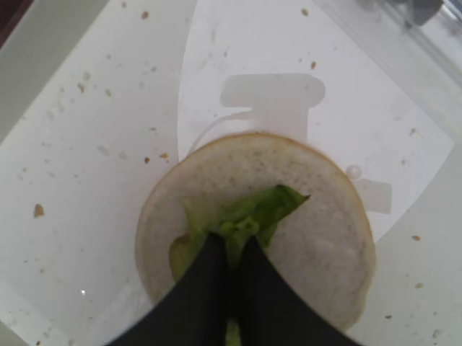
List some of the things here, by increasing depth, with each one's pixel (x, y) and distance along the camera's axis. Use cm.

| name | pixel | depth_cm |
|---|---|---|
| clear plastic container | [149, 83] | 14.5 |
| brown crumb | [38, 210] | 16.2 |

